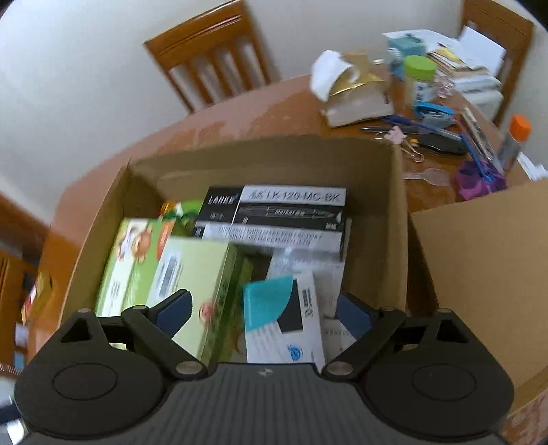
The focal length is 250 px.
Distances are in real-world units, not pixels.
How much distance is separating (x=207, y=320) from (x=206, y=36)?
0.889 m

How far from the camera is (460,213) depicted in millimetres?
193

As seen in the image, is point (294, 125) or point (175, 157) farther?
point (294, 125)

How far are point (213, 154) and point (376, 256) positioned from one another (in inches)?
6.90

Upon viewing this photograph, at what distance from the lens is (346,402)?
45mm

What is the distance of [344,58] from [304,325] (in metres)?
0.325

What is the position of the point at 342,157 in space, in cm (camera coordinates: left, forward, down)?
(-6.1, 18.7, -6.1)

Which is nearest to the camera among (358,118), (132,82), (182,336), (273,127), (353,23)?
(182,336)

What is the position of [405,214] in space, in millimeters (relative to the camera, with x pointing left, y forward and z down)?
(-79, 128, -12)

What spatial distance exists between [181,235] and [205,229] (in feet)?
0.076

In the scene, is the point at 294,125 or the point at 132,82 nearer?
the point at 294,125

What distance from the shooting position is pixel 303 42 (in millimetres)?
744

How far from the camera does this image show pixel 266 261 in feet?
0.733

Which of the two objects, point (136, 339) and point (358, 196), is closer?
point (136, 339)

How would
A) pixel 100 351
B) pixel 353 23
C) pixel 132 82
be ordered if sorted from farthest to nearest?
pixel 132 82
pixel 353 23
pixel 100 351

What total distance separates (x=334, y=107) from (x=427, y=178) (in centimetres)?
14.3

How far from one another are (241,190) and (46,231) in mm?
2045

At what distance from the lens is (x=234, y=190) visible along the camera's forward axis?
24.7cm

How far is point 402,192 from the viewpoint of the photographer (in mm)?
135

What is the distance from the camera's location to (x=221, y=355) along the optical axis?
178mm

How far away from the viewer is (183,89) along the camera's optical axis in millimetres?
818

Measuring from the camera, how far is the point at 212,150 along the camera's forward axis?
0.732ft

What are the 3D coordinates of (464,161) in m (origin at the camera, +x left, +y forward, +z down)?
(-0.238, 0.226, -0.089)
